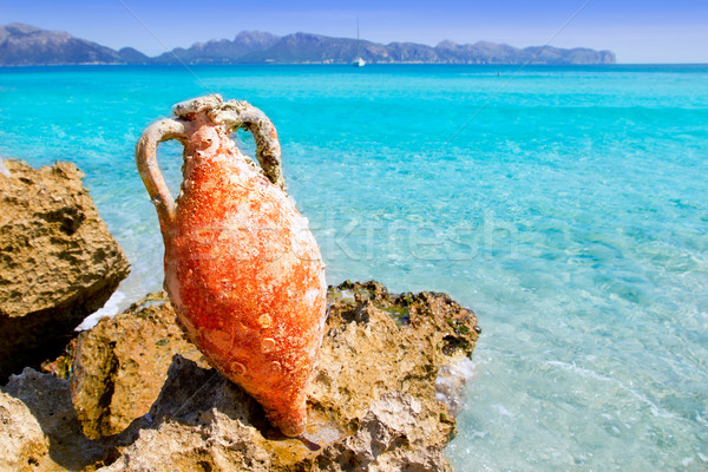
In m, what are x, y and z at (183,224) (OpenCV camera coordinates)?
(-0.80, -0.05, 2.32)

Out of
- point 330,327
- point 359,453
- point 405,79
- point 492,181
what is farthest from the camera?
point 405,79

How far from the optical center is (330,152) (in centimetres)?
1426

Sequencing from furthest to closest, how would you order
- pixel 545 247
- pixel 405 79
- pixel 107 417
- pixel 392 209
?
pixel 405 79 → pixel 392 209 → pixel 545 247 → pixel 107 417

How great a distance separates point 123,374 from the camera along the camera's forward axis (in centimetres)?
323

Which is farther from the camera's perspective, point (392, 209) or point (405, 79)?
point (405, 79)

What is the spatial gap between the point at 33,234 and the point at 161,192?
1.65 meters

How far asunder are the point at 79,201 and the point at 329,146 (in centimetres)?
1191

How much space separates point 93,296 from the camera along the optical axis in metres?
4.05

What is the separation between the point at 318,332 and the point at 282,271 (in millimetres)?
472

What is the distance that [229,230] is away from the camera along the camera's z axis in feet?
7.40

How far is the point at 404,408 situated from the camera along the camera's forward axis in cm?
225

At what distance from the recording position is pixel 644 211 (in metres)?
8.84

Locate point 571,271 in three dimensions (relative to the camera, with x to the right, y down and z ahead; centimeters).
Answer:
(286, 47, 651)

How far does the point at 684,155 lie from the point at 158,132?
15.6 meters

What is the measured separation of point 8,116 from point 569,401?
2542cm

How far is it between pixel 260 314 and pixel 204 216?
0.52 meters

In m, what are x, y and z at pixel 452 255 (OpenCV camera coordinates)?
(1.43, 0.28, 7.18)

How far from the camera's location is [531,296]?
19.3 ft

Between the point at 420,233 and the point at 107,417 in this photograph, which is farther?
the point at 420,233

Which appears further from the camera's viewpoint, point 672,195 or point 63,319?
point 672,195

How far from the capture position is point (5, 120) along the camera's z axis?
20297mm

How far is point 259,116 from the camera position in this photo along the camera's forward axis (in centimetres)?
255
